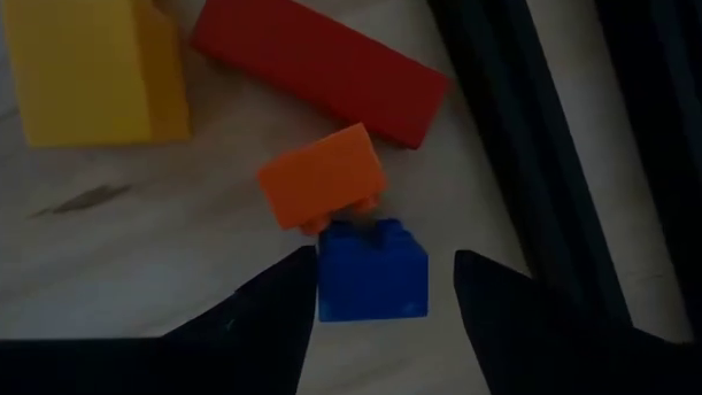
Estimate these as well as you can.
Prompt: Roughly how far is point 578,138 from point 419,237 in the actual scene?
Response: 69 millimetres

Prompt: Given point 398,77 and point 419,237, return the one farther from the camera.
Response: point 419,237

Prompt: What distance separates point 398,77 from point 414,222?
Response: 52 millimetres

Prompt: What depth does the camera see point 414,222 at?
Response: 137 millimetres

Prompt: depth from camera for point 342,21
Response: 125 millimetres

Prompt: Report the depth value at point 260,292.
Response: 75 millimetres

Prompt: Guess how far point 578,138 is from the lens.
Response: 136 millimetres

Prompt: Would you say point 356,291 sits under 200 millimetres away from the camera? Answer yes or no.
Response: yes

